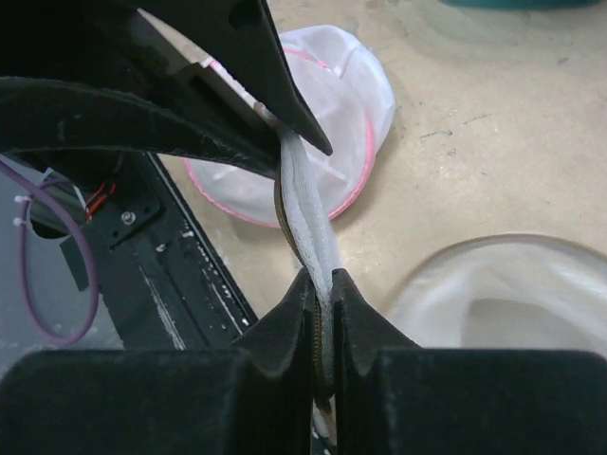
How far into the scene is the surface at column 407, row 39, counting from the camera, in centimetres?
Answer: It's about 42.7 centimetres away.
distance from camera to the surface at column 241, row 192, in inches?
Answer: 13.4 inches.
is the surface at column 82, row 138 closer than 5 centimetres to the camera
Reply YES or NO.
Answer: NO
